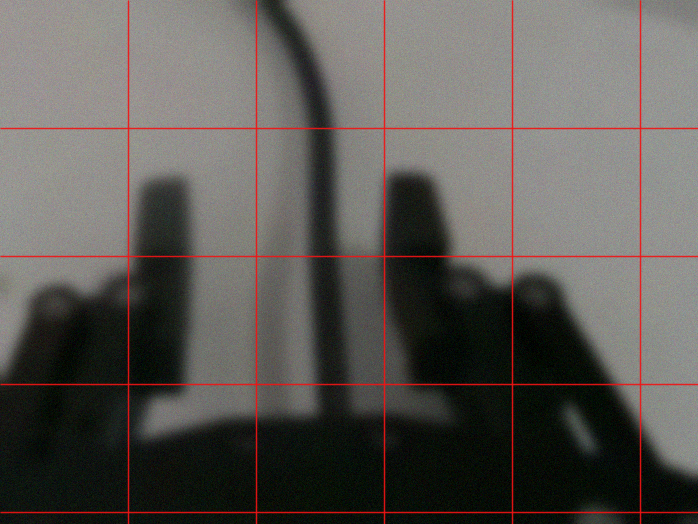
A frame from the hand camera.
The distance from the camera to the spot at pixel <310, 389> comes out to 15.9 cm.
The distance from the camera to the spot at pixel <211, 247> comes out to 17.4 cm.
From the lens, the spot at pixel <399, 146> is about 18.6 cm away.
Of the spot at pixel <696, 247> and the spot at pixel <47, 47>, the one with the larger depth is the spot at pixel <47, 47>.
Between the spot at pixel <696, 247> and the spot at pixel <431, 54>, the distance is 6.5 cm.
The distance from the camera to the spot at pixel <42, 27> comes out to 20.8 cm.
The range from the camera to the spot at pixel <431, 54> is 19.8 cm.
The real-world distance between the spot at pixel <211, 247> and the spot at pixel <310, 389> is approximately 3.4 cm.
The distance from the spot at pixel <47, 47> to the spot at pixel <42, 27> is 0.7 cm.
